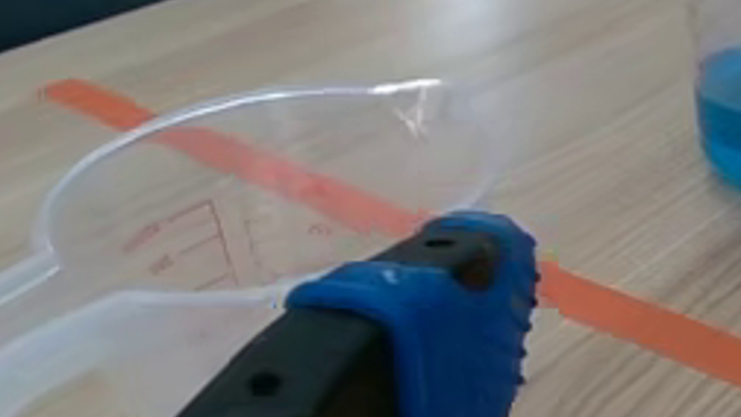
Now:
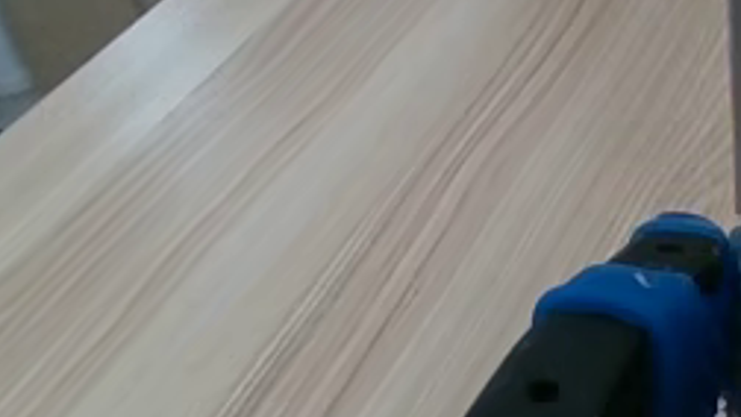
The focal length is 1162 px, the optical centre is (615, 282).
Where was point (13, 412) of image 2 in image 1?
[361, 32]
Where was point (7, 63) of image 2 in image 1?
hidden
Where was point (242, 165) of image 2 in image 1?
out of view
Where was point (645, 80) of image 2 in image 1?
out of view
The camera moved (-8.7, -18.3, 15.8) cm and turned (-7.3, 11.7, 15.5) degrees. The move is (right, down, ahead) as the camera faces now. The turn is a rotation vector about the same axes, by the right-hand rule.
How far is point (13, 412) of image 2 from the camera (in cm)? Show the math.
Same point in image 1: (361, 32)
Lens distortion: small
Without the rotation = (361, 32) rotated by (7.3, -11.7, -15.5) degrees = (-2, -31)
Shift in y = -31 − 412 = -443 px
Pixels from centre = -31 − 282 = -313 px
Depth = (focal length × move down − pixels from centre × move ahead) / shift = (1162 × (-18.3) − (-313) × 15.8) / (-443) = (-21264.6 − (-4945.4)) / (-443) = -16319.2 / (-443) = 36.8 cm
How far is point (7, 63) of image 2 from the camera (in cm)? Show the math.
Same point in image 1: hidden, so can't triangulate
Estimated depth ≈ 209.6 cm
